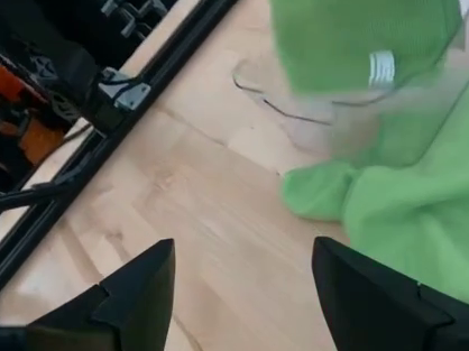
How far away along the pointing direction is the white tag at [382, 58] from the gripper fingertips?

20.5 centimeters in the pointing direction.

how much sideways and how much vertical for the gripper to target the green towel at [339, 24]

It needs 9.4 centimeters to the right and 8.0 centimeters up.

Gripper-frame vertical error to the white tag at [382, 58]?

For the arm to point straight at the white tag at [382, 58], its up/down shift in gripper coordinates is 5.4 centimeters up.

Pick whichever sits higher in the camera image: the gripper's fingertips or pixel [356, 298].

In the camera image, the gripper's fingertips appear higher than pixel [356, 298].

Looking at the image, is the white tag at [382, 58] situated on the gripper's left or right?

Confirmed: right.

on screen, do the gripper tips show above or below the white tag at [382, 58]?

In the 2D image, the gripper tips are below the white tag at [382, 58].

